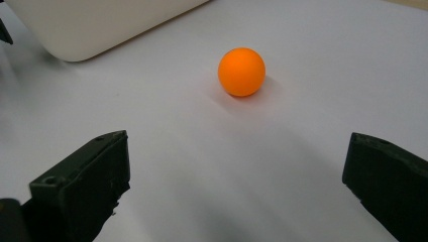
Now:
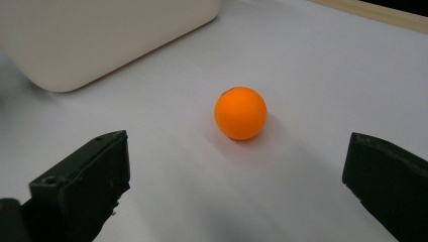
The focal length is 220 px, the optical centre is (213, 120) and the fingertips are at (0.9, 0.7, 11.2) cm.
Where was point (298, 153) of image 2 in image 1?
[294, 113]
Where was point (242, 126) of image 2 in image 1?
[242, 83]
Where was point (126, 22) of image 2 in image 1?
out of view
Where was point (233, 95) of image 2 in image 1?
[234, 55]
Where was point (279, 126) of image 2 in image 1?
[276, 86]
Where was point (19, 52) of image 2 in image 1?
[39, 18]
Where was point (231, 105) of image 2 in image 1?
[233, 64]
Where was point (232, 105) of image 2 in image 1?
[234, 64]
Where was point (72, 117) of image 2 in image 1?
[86, 83]
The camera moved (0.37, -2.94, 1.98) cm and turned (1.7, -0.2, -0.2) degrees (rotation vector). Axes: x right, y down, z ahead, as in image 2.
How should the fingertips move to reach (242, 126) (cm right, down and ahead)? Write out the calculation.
Match in image 1: (242, 83)
Lens distortion: small
Corrected for the turn = (242, 83) rotated by (-1.7, 0.2, 0.2) degrees = (243, 90)
Parallax in y = 90 − 126 = -36 px
Pixels from centre = 90 − 120 = -30 px
Depth = (focal length × move down − pixels from centre × move ahead) ÷ parallax = (220 × (-2.94) − (-30) × 1.98) ÷ (-36) = (-646.8 − (-59.4)) ÷ (-36) = -587.4 ÷ (-36) = 16.3 cm
Right of the camera = (x − centre x) × depth ÷ focal length = (242 − 213) × 16.3 ÷ 220 = 2.1 cm
Down from the camera = (y − centre y) × depth ÷ focal length = (126 − 120) × 16.3 ÷ 220 = 0.4 cm
Offset = (right, down, depth) − fingertips = (2.1, 0.4, 16.3) − (0.9, 0.7, 11.2) = (1.2, -0.3, 5.1) cm
Between the fingers? no
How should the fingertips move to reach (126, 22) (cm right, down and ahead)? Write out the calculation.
Match in image 1: out of view, so can't triangulate
Estimated depth ≈ 21.7 cm
Right of the camera = (x − centre x) × depth ÷ focal length = (126 − 213) × 21.7 ÷ 220 = -8.6 cm
Down from the camera = (y − centre y) × depth ÷ focal length = (22 − 120) × 21.7 ÷ 220 = -9.7 cm
Offset = (right, down, depth) − fingertips = (-8.6, -9.7, 21.7) − (0.9, 0.7, 11.2) = (-9.5, -10.4, 10.5) cm
Between the fingers? no
